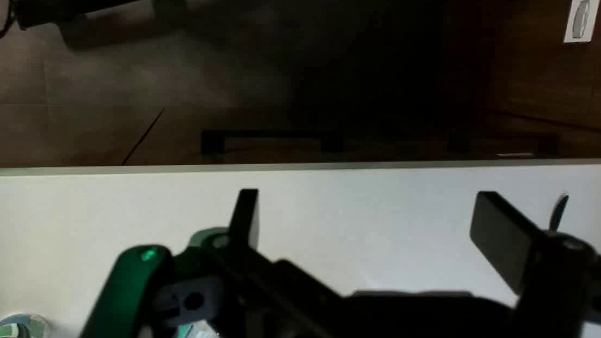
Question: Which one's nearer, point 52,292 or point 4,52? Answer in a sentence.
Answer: Of point 4,52 and point 52,292, the one nearer the lens is point 52,292.

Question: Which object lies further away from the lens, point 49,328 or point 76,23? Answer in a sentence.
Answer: Comparing point 49,328 with point 76,23, the object at greater depth is point 76,23.

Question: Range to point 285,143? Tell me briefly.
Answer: In camera coordinates, point 285,143 has a depth of 62.7 centimeters.

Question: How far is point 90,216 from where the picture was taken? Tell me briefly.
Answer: The scene depth at point 90,216 is 44.8 centimeters.

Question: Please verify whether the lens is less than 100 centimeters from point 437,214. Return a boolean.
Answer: true

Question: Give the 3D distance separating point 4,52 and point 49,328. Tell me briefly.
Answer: Point 4,52 and point 49,328 are 97.6 centimeters apart.

